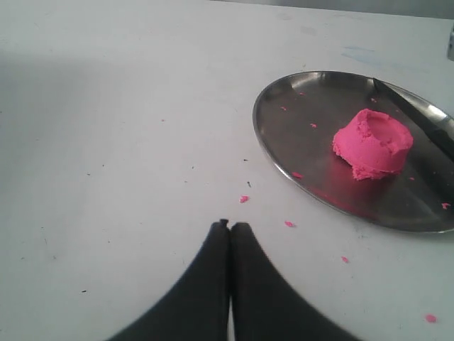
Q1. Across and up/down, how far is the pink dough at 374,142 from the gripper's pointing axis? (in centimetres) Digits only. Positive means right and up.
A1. 13.9, -3.4

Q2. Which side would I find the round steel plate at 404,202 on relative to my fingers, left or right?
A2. right

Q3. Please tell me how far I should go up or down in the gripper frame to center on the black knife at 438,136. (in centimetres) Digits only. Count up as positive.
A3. -5.1

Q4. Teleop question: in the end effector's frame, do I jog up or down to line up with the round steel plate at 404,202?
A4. down

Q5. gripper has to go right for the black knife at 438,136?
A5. Yes.

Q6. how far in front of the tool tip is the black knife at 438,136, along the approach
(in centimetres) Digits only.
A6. 28.7

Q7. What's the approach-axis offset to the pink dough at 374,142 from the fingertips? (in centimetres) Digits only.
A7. 21.7

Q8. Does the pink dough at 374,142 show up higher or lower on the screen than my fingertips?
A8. Higher.

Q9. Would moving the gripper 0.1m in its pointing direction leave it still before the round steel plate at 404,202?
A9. Yes.

